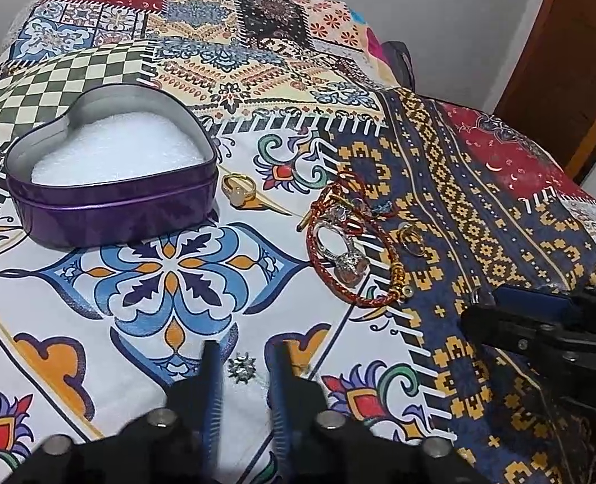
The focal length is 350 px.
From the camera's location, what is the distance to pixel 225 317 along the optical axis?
12.8cm

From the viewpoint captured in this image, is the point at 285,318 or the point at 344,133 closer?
the point at 285,318

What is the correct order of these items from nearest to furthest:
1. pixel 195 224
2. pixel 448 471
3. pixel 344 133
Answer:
pixel 448 471
pixel 195 224
pixel 344 133

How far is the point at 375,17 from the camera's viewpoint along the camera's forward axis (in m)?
1.367

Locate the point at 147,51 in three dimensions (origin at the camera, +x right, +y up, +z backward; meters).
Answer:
(-0.111, 0.152, -0.222)

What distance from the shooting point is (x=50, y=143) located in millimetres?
138

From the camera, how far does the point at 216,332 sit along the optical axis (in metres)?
0.122

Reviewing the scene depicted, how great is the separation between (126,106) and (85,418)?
16.6 centimetres

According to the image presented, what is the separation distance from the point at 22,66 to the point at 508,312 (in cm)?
56.6

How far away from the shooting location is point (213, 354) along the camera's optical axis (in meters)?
0.109

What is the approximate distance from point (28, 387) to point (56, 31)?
1.813 feet

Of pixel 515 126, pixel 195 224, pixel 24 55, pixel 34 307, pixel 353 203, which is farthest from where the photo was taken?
pixel 515 126

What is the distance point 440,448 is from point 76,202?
0.477ft

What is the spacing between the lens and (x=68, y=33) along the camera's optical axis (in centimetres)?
38.2

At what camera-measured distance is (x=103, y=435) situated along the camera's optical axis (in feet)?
0.266

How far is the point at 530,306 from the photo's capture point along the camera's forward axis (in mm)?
154

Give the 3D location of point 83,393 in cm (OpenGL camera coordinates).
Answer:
(-6.8, -4.9, -8.8)

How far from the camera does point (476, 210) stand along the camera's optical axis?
9.25 inches

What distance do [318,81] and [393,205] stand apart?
0.129m

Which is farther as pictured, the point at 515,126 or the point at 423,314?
the point at 515,126

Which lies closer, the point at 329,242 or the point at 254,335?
the point at 254,335

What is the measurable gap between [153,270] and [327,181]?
0.119m

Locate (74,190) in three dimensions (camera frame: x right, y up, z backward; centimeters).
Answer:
(-8.5, 2.2, -11.2)
